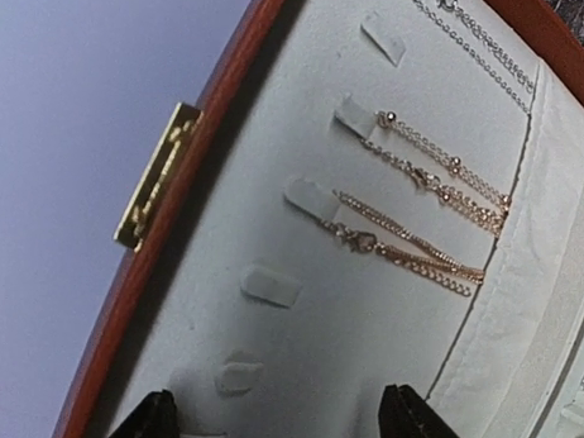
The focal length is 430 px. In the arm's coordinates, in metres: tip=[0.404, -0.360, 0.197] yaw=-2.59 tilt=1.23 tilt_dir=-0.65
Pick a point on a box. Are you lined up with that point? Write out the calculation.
Box: pixel (344, 36)
Where the gripper would land if lowered vertically: (508, 414)
Gap right in the picture ≈ 0.041 m (as if seen from straight overhead; perspective puts the point's pixel left of the landing spot)
Gap up in the picture ≈ 0.091 m
Picture right, in the arm's axes = (cos(yaw), sin(yaw)) = (cos(-2.59), sin(-2.59)) = (-0.852, -0.524)
Picture up, in the arm's axes = (-sin(yaw), cos(yaw)) = (0.524, -0.852)
Move = gap right × picture right + gap up × picture up = 0.041 × (-0.852, -0.524) + 0.091 × (0.524, -0.852) = (0.013, -0.099) m
Target = tip + move = (0.404, -0.360) + (0.013, -0.099) = (0.417, -0.459) m
Length of the move = √(0.013² + (-0.099)²) = 0.100 m
Lined up (within 0.02 m)? 0.100 ≥ 0.02, so no
